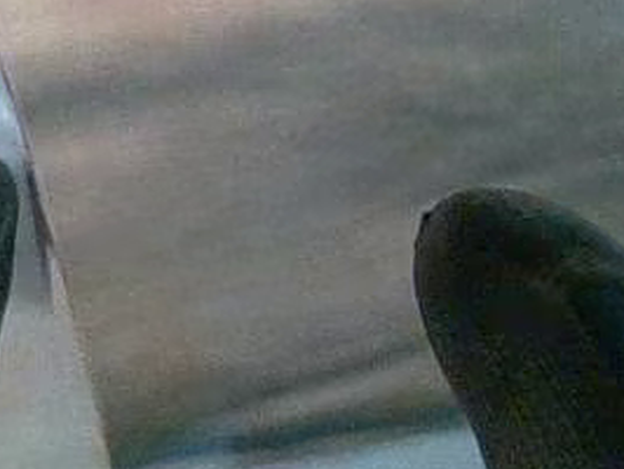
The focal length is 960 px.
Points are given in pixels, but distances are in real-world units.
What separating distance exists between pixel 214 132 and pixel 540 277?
179mm

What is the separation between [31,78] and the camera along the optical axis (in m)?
0.23

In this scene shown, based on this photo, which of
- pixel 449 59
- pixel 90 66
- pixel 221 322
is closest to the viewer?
pixel 90 66

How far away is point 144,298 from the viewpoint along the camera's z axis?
27.8 centimetres

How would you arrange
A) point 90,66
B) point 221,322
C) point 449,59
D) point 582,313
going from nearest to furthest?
point 582,313 → point 90,66 → point 449,59 → point 221,322

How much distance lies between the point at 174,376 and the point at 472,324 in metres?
0.22

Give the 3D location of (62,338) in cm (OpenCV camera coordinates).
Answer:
(-7.9, 3.3, 29.7)

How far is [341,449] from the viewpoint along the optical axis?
0.38 m

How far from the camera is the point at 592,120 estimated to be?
0.973 feet

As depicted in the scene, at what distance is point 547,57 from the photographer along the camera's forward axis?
27.6cm

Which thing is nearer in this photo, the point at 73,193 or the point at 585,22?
the point at 73,193

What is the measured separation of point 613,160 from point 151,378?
0.520 ft

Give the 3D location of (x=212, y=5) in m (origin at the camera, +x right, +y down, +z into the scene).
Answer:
(-0.026, -0.060, 0.244)

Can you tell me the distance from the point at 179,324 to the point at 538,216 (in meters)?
0.21

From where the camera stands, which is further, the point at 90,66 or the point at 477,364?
the point at 90,66

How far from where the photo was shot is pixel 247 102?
0.828 ft

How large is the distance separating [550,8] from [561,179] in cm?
6.1

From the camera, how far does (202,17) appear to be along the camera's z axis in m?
0.24

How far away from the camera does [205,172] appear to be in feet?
0.85

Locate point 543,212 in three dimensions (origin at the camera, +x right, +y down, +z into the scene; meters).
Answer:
(0.021, -0.002, 0.094)

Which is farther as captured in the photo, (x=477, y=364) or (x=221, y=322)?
(x=221, y=322)

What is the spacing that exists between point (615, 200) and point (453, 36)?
93mm

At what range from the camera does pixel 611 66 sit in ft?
0.94
